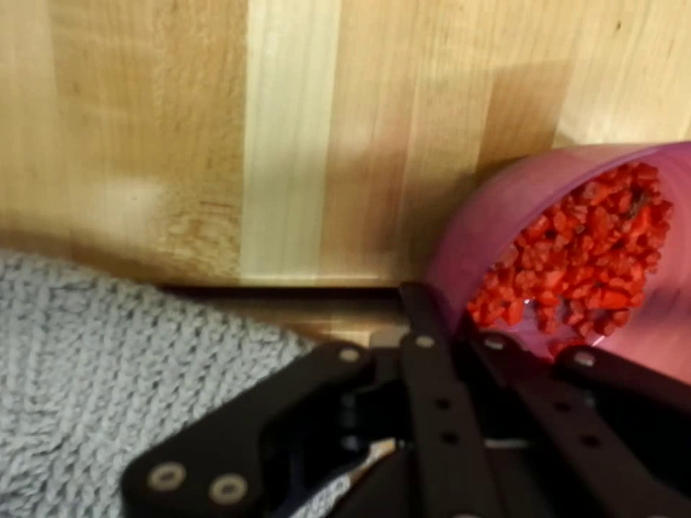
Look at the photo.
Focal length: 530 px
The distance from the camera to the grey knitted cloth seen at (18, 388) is 0.167 m.
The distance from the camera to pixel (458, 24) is 0.166 m.
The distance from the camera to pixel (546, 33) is 0.172 m.
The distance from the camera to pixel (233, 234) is 0.174 m.
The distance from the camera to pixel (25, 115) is 0.151 m.
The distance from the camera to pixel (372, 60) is 0.165 m.
